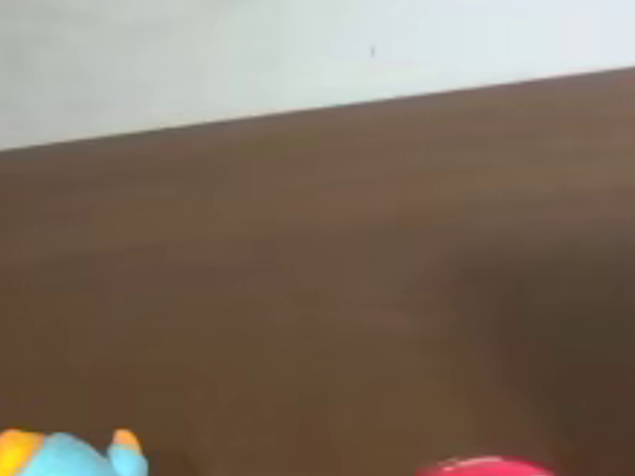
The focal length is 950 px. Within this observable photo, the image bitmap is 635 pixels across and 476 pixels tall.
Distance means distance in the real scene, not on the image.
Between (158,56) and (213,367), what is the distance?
26.7 centimetres

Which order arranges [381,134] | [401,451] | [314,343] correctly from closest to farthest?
1. [401,451]
2. [314,343]
3. [381,134]

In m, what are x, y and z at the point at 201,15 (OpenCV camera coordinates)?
(-0.073, -0.138, 0.588)

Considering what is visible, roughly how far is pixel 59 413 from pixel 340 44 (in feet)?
1.091

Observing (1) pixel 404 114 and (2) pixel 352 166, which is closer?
(2) pixel 352 166

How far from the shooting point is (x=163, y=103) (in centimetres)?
60.8

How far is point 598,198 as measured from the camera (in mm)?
506

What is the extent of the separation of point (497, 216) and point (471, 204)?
16 mm

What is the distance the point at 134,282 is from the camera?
452 mm

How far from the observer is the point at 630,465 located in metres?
0.345

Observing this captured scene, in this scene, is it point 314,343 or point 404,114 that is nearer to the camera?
point 314,343

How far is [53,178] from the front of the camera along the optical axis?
21.93 inches

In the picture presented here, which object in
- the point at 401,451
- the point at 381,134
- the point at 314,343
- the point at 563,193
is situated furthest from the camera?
the point at 381,134

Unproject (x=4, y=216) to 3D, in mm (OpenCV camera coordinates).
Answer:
(-178, -13, 519)

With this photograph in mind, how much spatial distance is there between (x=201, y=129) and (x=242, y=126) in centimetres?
2.7

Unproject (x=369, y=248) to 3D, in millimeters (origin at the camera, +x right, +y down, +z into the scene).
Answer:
(23, 5, 472)

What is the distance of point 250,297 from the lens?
1.442ft

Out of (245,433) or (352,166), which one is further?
(352,166)

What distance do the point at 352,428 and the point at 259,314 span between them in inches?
3.32

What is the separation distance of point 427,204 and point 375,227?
3.5 centimetres

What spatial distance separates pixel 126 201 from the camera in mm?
525

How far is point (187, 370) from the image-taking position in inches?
15.46

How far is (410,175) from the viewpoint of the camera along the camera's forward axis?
53.8 centimetres
